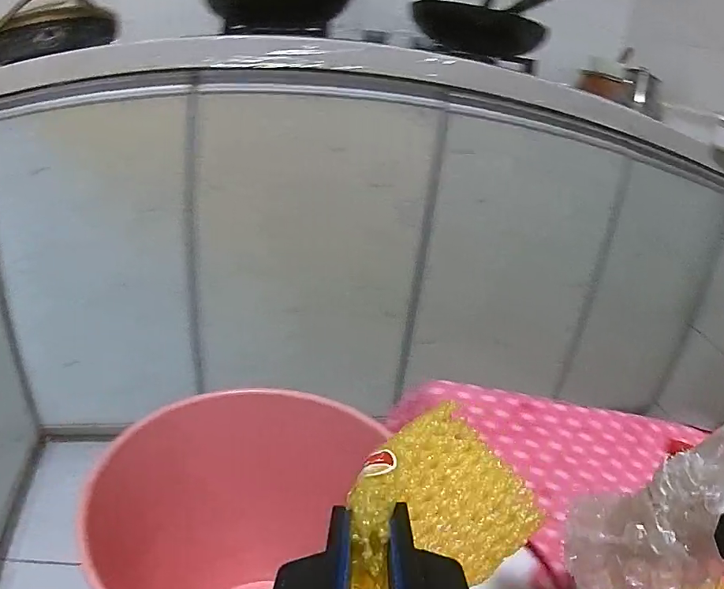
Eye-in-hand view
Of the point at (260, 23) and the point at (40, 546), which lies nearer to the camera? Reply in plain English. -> Closer: the point at (40, 546)
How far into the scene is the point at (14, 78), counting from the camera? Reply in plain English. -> Maybe 57.1cm.
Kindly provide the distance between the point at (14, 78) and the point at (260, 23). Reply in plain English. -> Looks like 46.7cm.
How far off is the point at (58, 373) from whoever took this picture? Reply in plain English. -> 80.6cm.
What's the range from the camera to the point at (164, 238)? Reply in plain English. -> Close to 75.6cm.
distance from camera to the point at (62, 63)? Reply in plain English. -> The camera is 58.6cm from the point at (62, 63).
